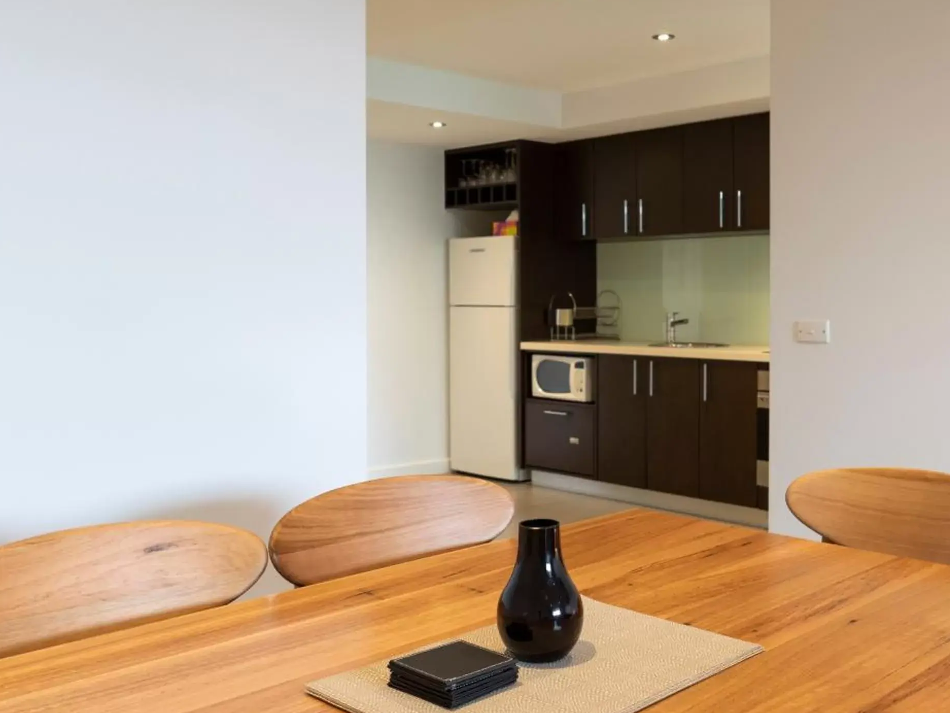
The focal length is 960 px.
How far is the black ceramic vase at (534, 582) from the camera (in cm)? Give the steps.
Edge pixels: (540, 518), (540, 663)
Physical span: about 17.7 cm
Span in pixels = 663 - 518 = 145 px
Distance = focal length * physical span / span in pixels = 960 * 17.7 / 145 = 117.2 cm
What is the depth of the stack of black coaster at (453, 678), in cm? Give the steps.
Edge pixels: (399, 690), (512, 658)
Physical span: about 13.5 cm
Span in pixels = sqrt((512 - 399)^2 + (690 - 658)^2) = 117 px
Distance = focal length * physical span / span in pixels = 960 * 13.5 / 117 = 110.8 cm
